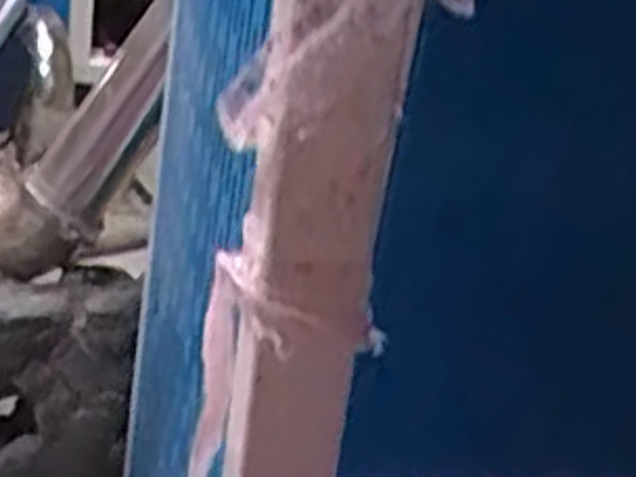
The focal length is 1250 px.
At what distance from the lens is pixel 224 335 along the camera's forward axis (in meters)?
0.494

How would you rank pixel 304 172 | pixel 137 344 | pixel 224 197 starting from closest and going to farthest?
pixel 304 172 → pixel 224 197 → pixel 137 344

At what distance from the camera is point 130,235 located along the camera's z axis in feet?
7.952

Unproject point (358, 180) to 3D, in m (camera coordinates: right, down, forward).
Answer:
(0.014, -0.020, 0.438)

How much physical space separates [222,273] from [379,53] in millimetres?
127

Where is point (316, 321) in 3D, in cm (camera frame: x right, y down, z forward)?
(0.0, 3.0, 45.9)

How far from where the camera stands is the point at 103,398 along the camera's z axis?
4.957 ft

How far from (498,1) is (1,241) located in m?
1.259

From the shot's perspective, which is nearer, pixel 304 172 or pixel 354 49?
pixel 354 49

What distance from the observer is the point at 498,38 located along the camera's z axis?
409 mm

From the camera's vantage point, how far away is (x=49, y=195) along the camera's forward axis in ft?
5.000

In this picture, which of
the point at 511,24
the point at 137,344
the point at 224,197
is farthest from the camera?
the point at 137,344

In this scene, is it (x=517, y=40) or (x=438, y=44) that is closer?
(x=517, y=40)

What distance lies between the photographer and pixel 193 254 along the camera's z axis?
3.518ft

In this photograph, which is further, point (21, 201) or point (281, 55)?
point (21, 201)

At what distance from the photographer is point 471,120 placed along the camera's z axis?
479 mm

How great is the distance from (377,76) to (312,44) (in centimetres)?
2.7

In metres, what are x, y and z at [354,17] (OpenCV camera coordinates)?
(0.011, -0.066, 0.381)

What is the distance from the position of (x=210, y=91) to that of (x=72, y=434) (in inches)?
25.39

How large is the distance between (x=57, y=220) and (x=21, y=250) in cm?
7.1

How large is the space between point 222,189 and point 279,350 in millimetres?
505

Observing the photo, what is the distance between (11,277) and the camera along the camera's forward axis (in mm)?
1557

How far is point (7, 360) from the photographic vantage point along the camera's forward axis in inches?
58.42
